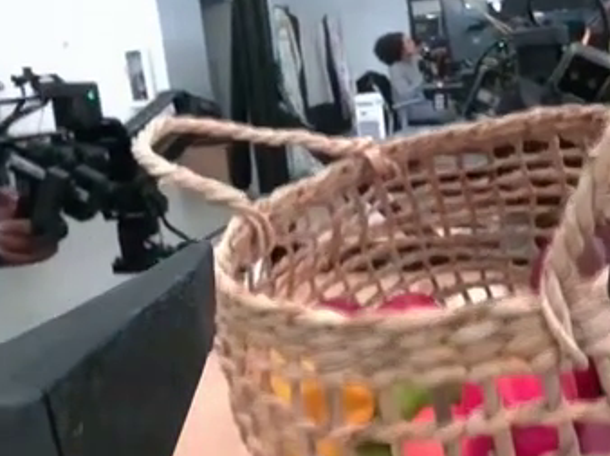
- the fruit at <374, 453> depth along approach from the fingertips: 67mm
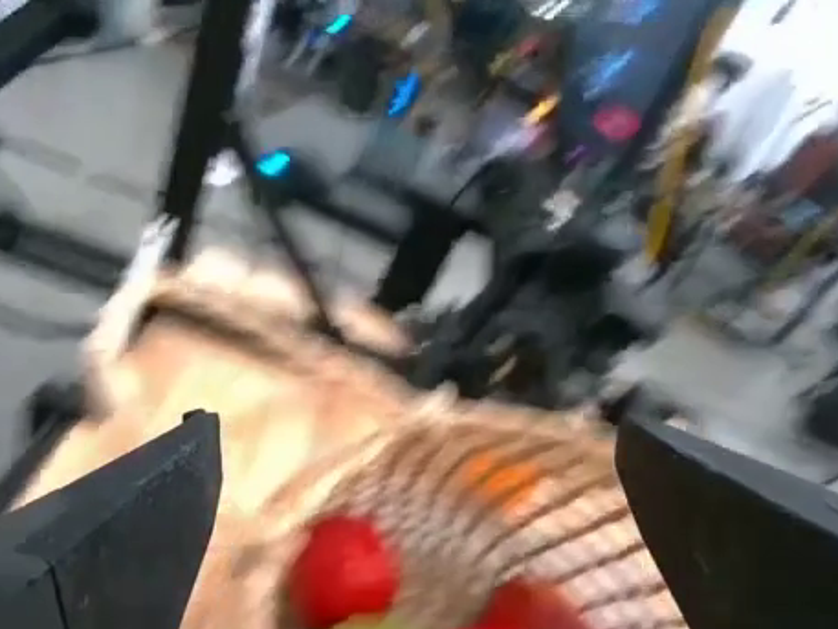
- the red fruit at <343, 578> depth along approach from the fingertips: 199mm
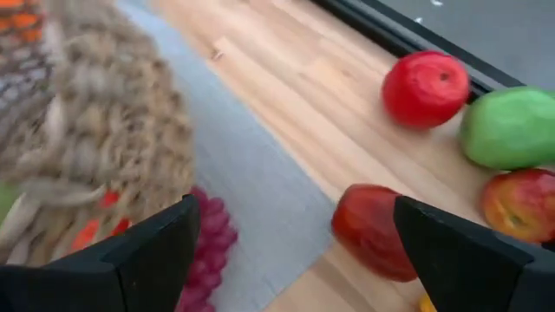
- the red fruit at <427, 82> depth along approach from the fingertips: 180mm
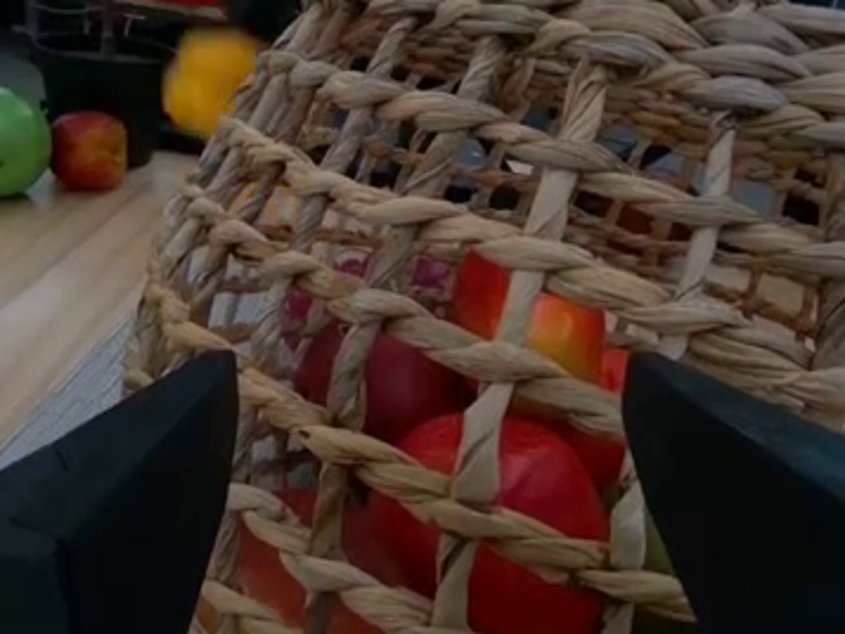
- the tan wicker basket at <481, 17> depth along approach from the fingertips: 73mm
